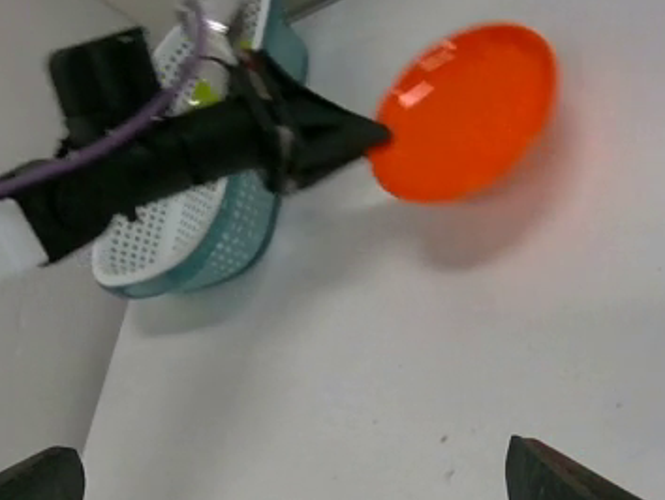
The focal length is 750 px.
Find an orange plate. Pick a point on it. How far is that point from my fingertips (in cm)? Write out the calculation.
Where the fingertips would meet: pixel (292, 458), depth ~ 14.9 cm
Orange plate: pixel (468, 108), depth ~ 53.6 cm
Ahead = object depth - fingertip depth = 53.6 - 14.9 = 38.7 cm
Right of the fingertips ~ 11.4 cm
Down from the fingertips ~ -20.3 cm
Straight-line distance = sqrt(ahead**2 + right**2 + down**2) = sqrt(38.7**2 + 11.4**2 + (-20.3)**2) = 45.2 cm
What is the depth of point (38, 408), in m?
0.895
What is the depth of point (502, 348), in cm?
52.1
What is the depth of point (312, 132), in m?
0.551
